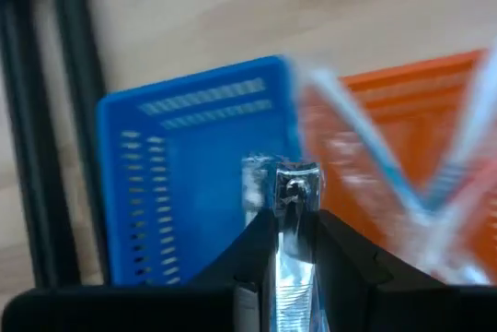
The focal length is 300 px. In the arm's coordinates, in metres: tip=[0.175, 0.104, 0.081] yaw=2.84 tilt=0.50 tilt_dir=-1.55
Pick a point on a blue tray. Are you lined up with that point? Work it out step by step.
Blue tray: pixel (191, 166)
Where the gripper would land: (298, 220)
Gap right in the image ~ -0.084 m
Gap up in the image ~ 0.034 m
Image right, in the arm's axes = (cos(yaw), sin(yaw)) = (cos(2.84), sin(2.84)) = (-0.955, 0.297)
Image up, in the arm's axes = (-sin(yaw), cos(yaw)) = (-0.297, -0.955)
Move = gap right * image right + gap up * image up = -0.084 * (-0.955, 0.297) + 0.034 * (-0.297, -0.955) = (0.070, -0.057) m
Target = tip + move = (0.175, 0.104) + (0.070, -0.057) = (0.245, 0.047) m
Length of the move = sqrt(0.070**2 + (-0.057)**2) = 0.090 m
Lined up (within 0.02 m)? 0.090 >= 0.02, so no
